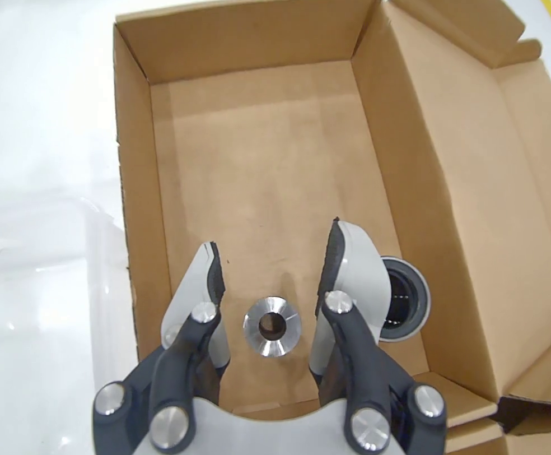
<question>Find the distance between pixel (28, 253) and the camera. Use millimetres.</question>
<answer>201</answer>
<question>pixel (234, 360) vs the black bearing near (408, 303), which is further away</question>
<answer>pixel (234, 360)</answer>
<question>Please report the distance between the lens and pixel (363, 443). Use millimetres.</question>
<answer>50</answer>
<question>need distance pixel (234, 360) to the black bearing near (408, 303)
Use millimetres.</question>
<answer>140</answer>
